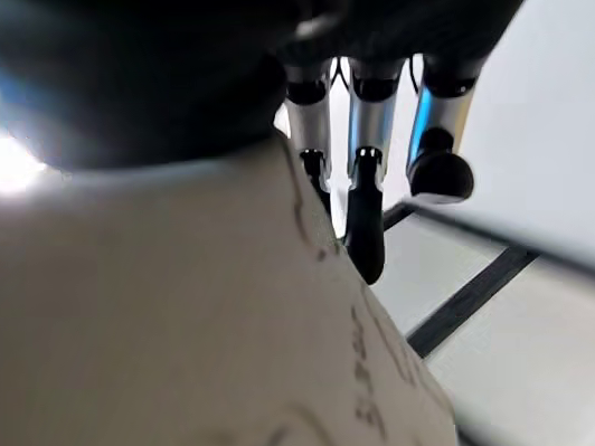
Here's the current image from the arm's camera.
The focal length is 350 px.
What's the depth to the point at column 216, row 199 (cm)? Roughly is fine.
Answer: 5 centimeters.
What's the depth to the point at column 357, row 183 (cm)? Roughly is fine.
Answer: 15 centimeters.
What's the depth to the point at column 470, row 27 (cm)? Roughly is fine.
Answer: 7 centimeters.
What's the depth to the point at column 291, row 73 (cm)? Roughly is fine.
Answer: 12 centimeters.
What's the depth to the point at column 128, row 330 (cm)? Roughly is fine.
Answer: 4 centimeters.
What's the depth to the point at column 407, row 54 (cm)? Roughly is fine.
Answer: 8 centimeters.
